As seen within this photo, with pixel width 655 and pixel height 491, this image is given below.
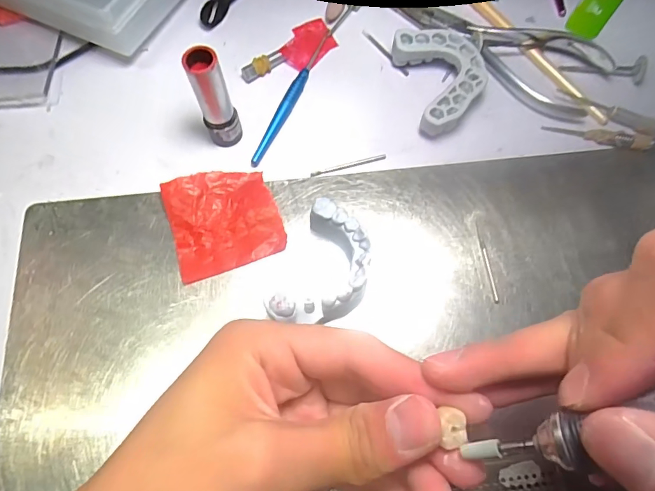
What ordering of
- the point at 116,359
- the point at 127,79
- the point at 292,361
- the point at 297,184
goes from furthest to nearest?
the point at 127,79
the point at 297,184
the point at 116,359
the point at 292,361

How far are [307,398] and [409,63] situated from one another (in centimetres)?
20.6

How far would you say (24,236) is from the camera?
22.8cm

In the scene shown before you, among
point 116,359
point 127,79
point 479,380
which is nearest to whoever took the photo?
point 479,380

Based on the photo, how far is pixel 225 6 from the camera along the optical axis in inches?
11.02

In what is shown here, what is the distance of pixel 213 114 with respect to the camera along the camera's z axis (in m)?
0.22

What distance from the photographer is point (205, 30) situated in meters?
0.28

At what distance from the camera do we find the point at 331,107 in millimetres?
261

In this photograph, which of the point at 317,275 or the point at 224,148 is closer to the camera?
the point at 317,275

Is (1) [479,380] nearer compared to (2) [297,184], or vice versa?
(1) [479,380]

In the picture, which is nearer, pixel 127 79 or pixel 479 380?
pixel 479 380

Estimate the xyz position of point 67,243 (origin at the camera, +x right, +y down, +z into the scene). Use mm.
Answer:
(-137, -1, 225)

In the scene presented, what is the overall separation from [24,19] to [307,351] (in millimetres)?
285

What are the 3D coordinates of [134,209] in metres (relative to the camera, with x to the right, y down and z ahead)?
(-0.106, -0.020, 0.234)

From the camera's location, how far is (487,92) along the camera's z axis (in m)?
0.26

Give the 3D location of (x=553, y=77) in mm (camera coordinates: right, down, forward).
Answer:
(140, -104, 266)

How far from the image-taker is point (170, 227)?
228 millimetres

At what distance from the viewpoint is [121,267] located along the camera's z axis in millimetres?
222

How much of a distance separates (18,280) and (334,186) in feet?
0.56

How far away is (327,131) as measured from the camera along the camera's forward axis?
255 mm

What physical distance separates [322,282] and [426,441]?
99 millimetres

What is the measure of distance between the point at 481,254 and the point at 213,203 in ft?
0.48

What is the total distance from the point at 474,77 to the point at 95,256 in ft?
0.76
